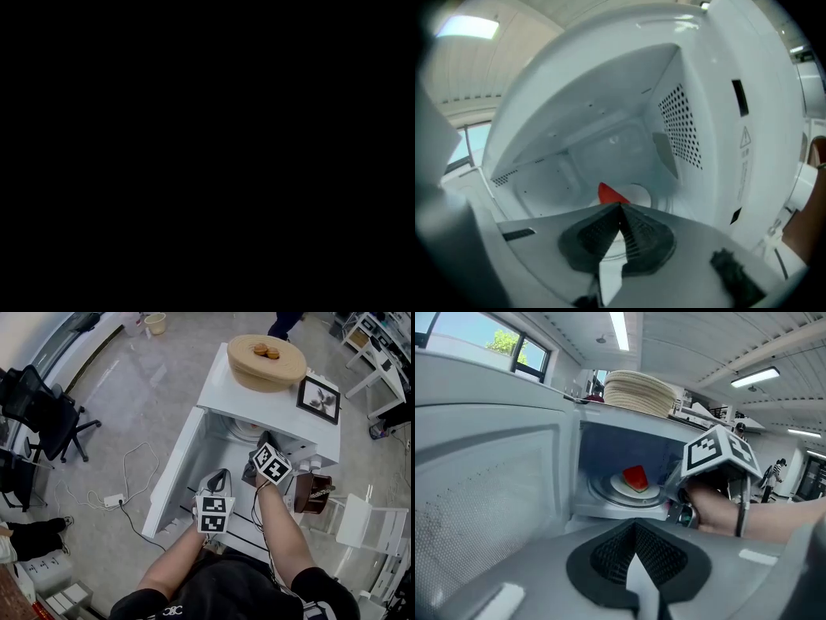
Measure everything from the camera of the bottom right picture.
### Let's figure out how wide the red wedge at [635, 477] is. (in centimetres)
6.1 cm

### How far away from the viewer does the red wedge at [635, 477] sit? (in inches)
13.7 in

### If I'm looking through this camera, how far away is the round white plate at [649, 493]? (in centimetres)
33.7 cm

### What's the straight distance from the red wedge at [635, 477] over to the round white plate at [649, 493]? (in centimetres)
6.2 cm

